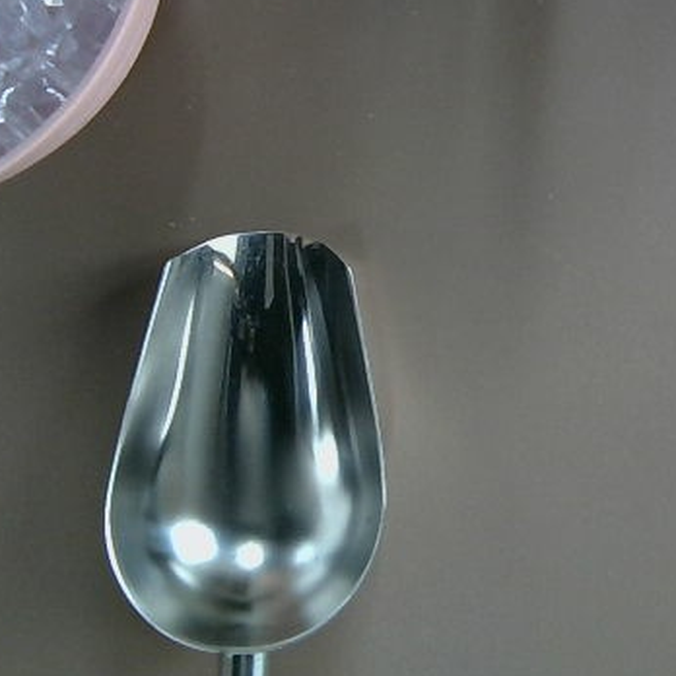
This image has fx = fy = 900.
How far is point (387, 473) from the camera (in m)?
0.355
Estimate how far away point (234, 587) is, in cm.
32.1
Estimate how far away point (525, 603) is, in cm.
35.5
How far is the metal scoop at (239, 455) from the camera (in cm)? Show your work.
True size ≈ 9.5 cm
Edges: (121, 432), (384, 485)
Size in pixels = sqrt((384 - 121)^2 + (485 - 432)^2) = 268 px
Distance from the camera = focal length * true size / size in pixels = 900 * 9.5 / 268 = 31.9 cm
